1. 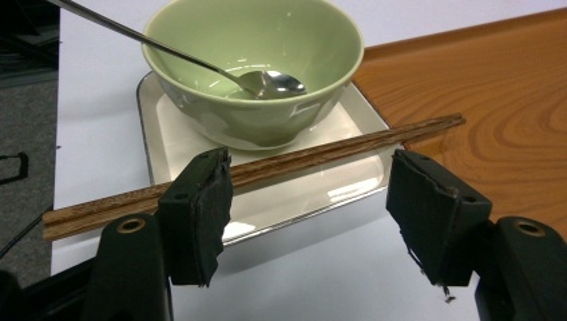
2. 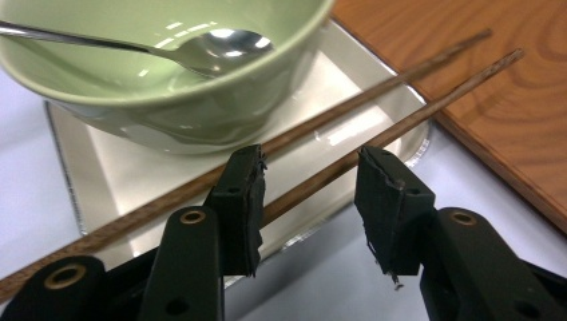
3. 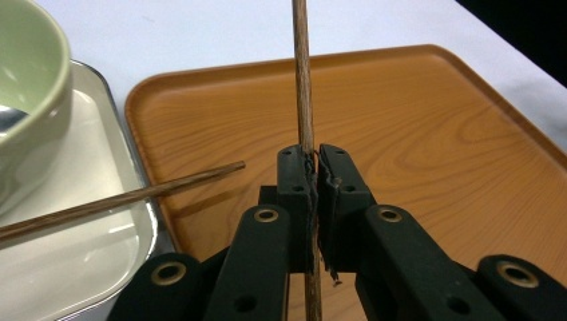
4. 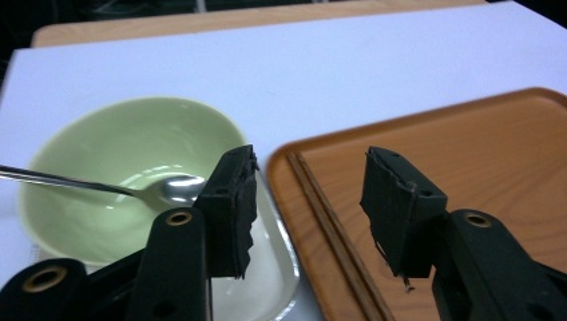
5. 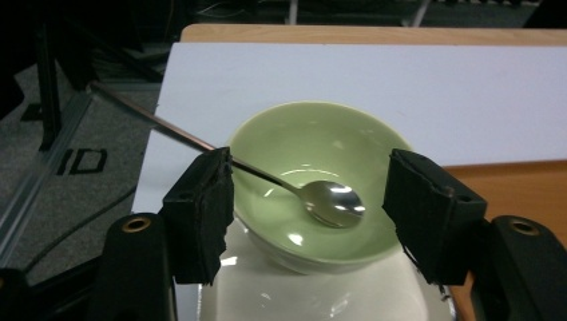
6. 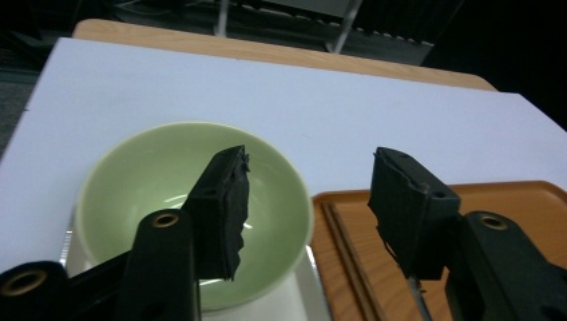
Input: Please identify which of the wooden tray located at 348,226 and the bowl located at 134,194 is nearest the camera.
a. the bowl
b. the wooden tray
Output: a
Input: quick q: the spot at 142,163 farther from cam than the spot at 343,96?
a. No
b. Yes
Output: a
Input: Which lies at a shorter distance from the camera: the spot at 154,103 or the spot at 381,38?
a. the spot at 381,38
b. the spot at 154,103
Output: b
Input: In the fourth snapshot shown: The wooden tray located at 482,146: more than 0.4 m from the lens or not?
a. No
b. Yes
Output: a
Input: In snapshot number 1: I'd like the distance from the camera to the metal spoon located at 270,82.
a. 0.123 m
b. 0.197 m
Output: b
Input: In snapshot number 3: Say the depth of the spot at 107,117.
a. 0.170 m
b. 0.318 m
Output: a
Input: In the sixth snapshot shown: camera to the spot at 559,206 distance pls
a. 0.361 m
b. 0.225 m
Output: a
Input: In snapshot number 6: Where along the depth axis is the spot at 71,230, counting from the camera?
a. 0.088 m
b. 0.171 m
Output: b
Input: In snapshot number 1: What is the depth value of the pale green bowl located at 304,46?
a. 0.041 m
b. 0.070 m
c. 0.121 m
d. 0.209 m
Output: d
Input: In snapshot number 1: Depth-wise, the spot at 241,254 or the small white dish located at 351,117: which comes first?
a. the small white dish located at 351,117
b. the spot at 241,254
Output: b
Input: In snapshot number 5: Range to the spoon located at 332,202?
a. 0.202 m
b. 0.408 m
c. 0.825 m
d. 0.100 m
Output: a
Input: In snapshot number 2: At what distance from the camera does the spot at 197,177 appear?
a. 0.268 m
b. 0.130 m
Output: b
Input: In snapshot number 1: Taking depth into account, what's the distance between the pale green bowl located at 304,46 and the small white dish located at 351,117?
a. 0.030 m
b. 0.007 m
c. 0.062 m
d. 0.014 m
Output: c
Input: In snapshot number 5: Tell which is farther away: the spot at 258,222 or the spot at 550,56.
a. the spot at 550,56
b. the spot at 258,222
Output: a
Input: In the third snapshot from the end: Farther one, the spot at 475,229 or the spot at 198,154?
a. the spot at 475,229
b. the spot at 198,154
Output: b
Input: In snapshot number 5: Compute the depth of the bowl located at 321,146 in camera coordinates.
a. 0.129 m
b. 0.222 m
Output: b
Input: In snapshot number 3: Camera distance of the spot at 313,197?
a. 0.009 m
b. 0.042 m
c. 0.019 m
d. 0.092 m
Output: d
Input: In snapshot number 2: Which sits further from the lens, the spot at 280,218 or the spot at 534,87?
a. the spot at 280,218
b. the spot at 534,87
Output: b
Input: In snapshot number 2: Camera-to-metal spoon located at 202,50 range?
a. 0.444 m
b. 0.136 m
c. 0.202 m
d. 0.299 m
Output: b
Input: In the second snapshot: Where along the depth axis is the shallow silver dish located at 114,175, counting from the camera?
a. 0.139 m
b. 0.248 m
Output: a
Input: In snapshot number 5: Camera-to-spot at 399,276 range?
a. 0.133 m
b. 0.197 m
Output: b
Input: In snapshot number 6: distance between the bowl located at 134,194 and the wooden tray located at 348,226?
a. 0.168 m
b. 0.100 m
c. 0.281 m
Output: a
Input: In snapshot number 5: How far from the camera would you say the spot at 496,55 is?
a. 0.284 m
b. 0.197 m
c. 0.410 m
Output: c
